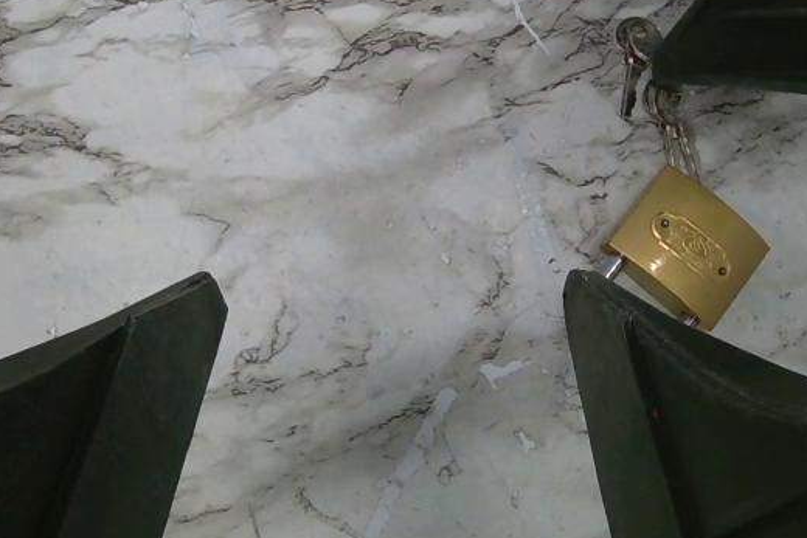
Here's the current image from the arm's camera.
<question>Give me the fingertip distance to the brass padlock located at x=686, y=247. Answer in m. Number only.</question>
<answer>0.118</answer>
